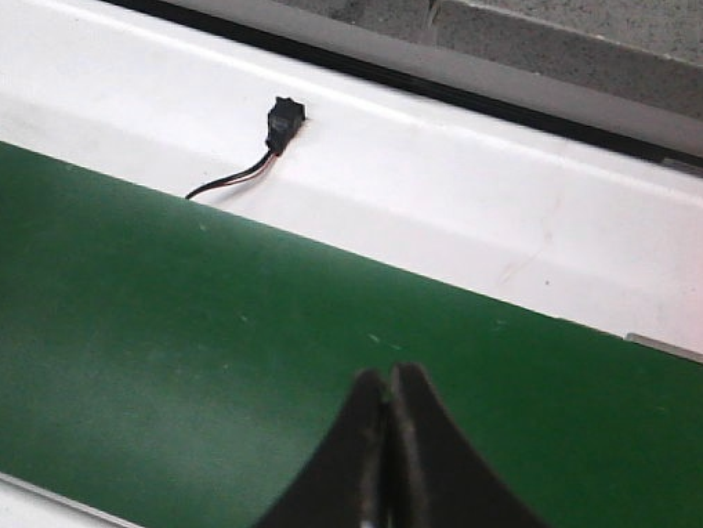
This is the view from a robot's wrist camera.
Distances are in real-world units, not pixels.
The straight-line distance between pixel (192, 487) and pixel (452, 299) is 140 mm.
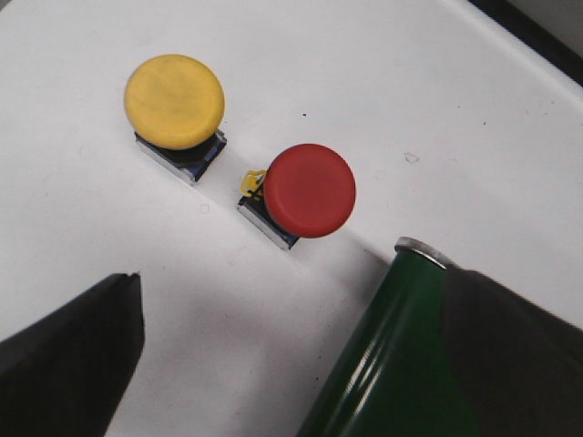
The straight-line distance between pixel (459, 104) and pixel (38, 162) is 245 mm.
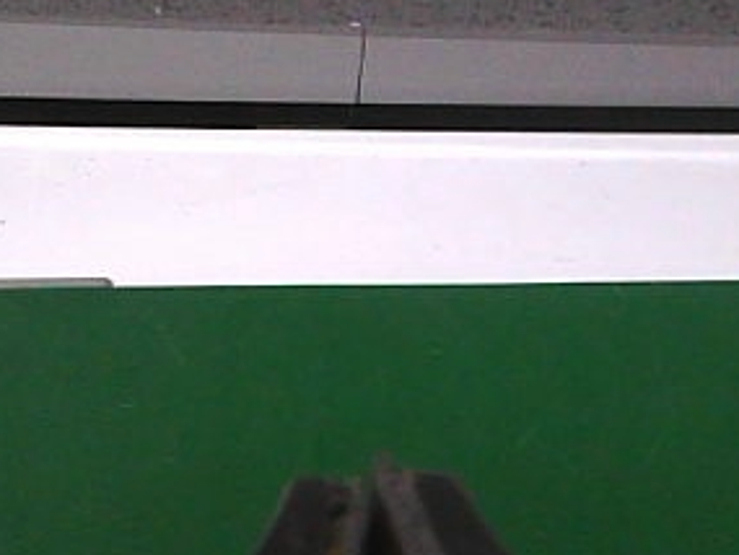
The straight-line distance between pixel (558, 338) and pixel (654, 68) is 230 mm.
